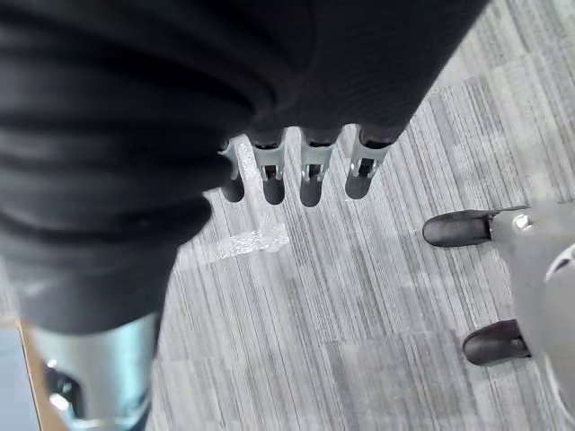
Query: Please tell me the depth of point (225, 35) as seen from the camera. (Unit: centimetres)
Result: approximately 5.0 centimetres
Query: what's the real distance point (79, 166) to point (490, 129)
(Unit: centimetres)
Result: approximately 66.8 centimetres
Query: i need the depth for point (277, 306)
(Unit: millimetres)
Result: approximately 747 millimetres
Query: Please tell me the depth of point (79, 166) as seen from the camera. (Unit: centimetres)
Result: approximately 5.2 centimetres
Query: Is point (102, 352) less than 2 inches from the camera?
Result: no
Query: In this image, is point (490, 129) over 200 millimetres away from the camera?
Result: yes
